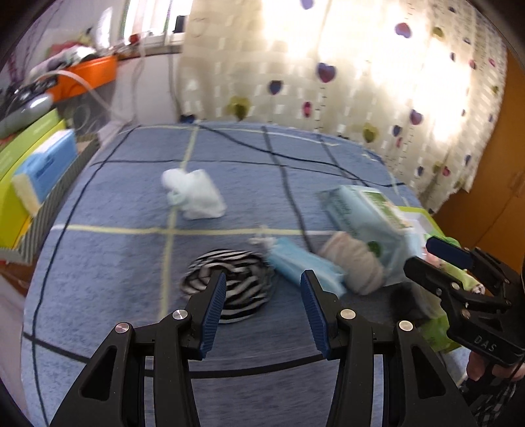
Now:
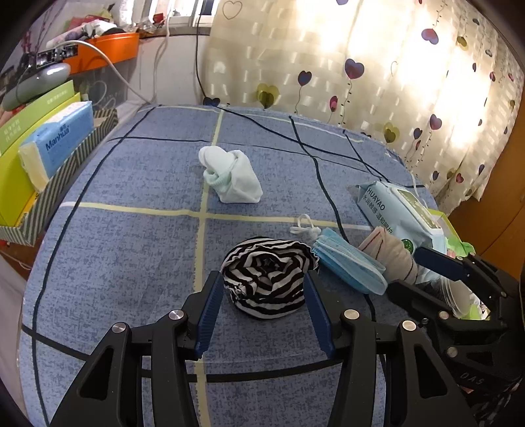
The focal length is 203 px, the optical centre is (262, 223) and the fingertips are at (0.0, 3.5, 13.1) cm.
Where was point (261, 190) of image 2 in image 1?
[224, 205]
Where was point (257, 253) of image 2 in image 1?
[211, 265]
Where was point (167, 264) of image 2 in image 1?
[139, 276]
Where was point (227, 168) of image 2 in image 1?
[187, 189]
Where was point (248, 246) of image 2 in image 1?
[206, 259]
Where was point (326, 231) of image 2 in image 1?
[282, 240]
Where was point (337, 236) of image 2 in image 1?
[293, 244]
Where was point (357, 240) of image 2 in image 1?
[319, 246]
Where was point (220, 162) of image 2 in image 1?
[181, 183]
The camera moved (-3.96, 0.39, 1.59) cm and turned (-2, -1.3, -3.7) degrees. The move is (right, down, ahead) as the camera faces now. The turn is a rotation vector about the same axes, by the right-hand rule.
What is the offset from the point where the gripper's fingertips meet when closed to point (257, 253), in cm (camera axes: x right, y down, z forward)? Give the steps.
Same point in image 1: (211, 265)
Lens distortion: small
With the camera's turn undone = (211, 265) rotated by (2, 1.3, 3.7) degrees = (214, 254)
Parallax in x = 214 − 257 = -43 px
Pixels from centre = 214 − 262 = -48 px
Depth = (focal length × move right − pixels from centre × move ahead) / parallax = (203 × (-3.96) − (-48) × 1.59) / (-43) = (-803.88 − (-76.32)) / (-43) = -727.56 / (-43) = 16.9 cm
Right of the camera = (x − centre x) × depth / focal length = (257 − 262) × 16.9 / 203 = -0.4 cm
Down from the camera = (y − centre y) × depth / focal length = (253 − 223) × 16.9 / 203 = 2.5 cm
Offset = (right, down, depth) − fingertips = (-0.4, 2.5, 16.9) − (0.0, 3.5, 13.1) = (-0.4, -1.0, 3.8) cm
Between the fingers? no
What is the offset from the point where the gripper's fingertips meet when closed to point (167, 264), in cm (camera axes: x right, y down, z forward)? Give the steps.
Same point in image 1: (139, 276)
Lens distortion: too large to triangulate
Depth ≈ 16.0 cm
Right of the camera ≈ -8.2 cm
Down from the camera ≈ 3.5 cm
Offset = (right, down, depth) − fingertips = (-8.2, 3.5, 16.0) − (0.0, 3.5, 13.1) = (-8.2, 0.0, 2.9) cm
Between the fingers? no
